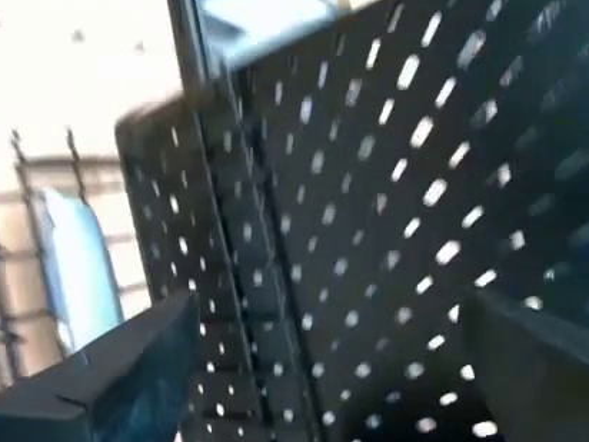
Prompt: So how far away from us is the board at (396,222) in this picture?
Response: roughly 203 millimetres

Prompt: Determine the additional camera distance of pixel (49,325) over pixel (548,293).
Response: roughly 83 millimetres

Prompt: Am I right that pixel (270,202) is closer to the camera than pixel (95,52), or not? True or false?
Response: true

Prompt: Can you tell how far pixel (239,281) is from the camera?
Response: roughly 256 millimetres

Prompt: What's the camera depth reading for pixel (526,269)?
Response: roughly 178 millimetres

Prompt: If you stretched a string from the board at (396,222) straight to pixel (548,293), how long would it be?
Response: roughly 64 millimetres

